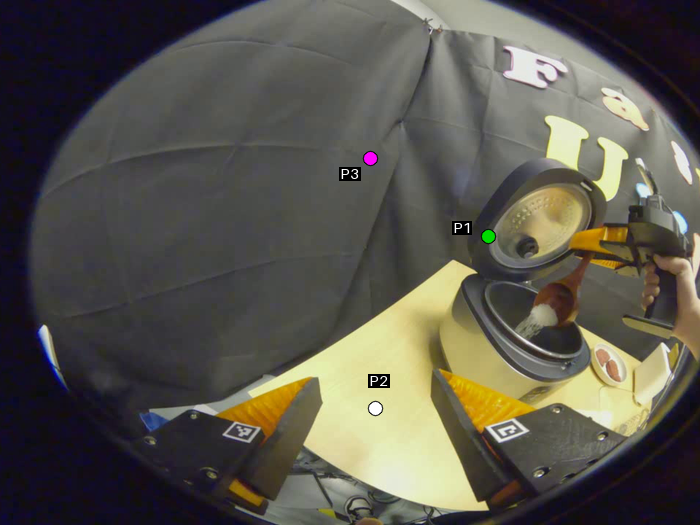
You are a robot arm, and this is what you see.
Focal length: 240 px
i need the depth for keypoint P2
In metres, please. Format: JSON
{"result_m": 0.284}
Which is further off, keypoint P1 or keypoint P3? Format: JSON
{"result": "keypoint P3"}
